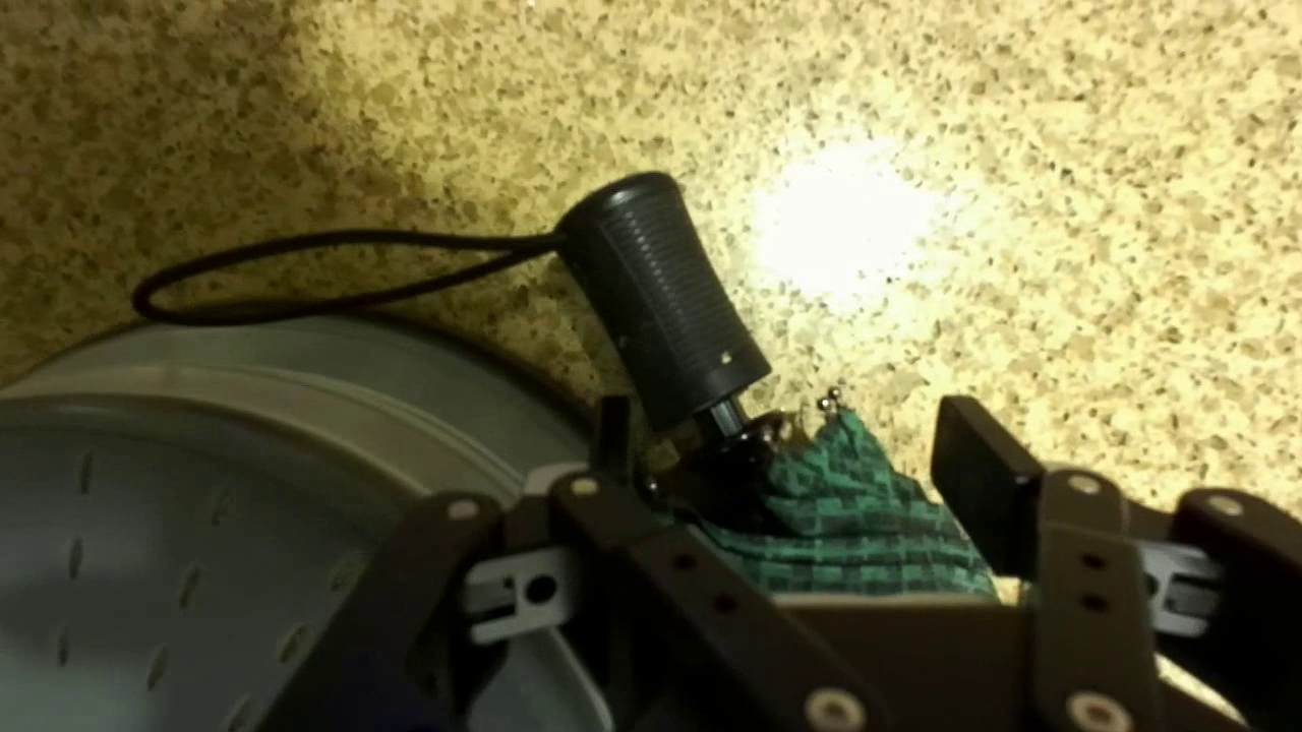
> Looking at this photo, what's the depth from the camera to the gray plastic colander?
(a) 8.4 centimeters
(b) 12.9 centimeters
b
